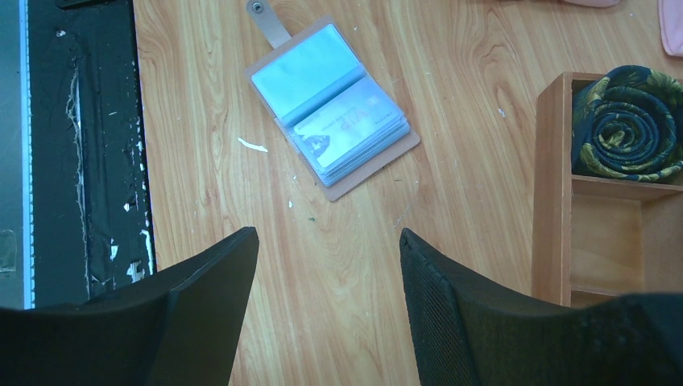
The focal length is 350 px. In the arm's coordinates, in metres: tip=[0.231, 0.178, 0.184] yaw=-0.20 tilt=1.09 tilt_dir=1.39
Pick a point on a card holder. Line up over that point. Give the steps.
Card holder: pixel (340, 120)
Where the gripper would land: (340, 254)
Offset right in the image ≈ 0.000 m
Offset up in the image ≈ 0.121 m
Image right, in the arm's axes = (cos(yaw), sin(yaw)) = (cos(-0.20), sin(-0.20)) = (0.980, -0.199)
Image up, in the arm's axes = (-sin(yaw), cos(yaw)) = (0.199, 0.980)
Move = offset right · image right + offset up · image up = 0.000 · (0.980, -0.199) + 0.121 · (0.199, 0.980) = (0.024, 0.119) m
New position = tip + move = (0.231, 0.178) + (0.024, 0.119) = (0.255, 0.297) m
Length of the move = √(0.024² + 0.119²) = 0.121 m
Lined up to begin with (within 0.02 m)? 0.121 ≥ 0.02, so no
